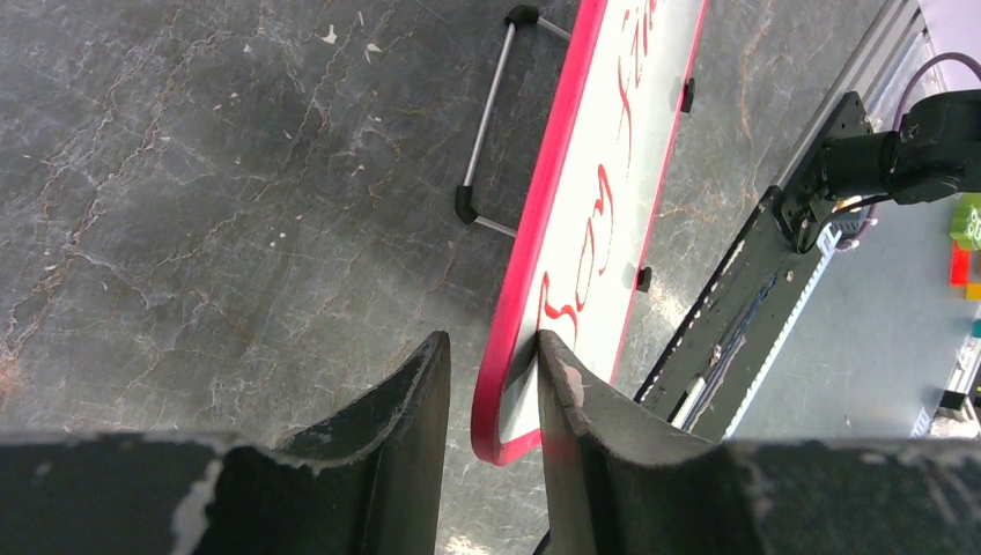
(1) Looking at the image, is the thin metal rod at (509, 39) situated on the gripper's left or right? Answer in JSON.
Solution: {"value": "right"}
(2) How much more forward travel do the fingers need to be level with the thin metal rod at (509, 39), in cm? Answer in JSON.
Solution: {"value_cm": 26.5}
